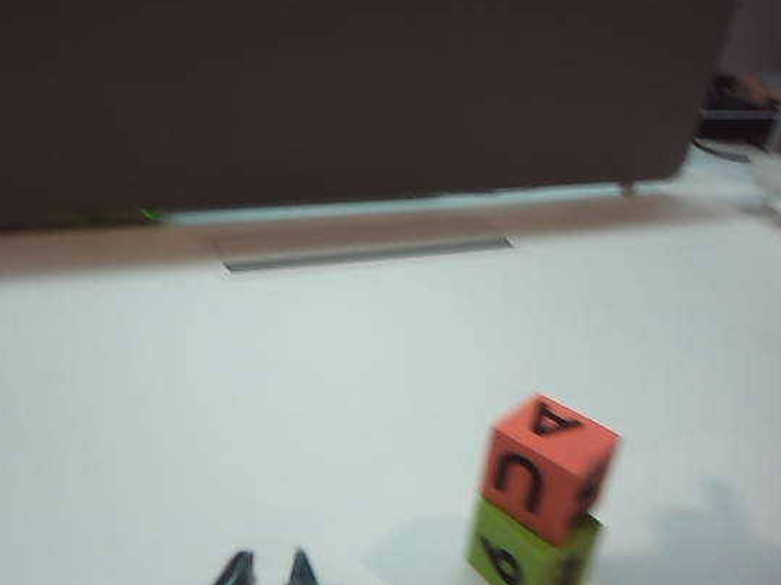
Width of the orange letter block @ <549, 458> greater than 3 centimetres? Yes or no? yes
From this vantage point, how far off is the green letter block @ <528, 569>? It's roughly 0.358 metres from the lens.
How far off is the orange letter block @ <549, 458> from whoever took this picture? That's 0.338 metres.
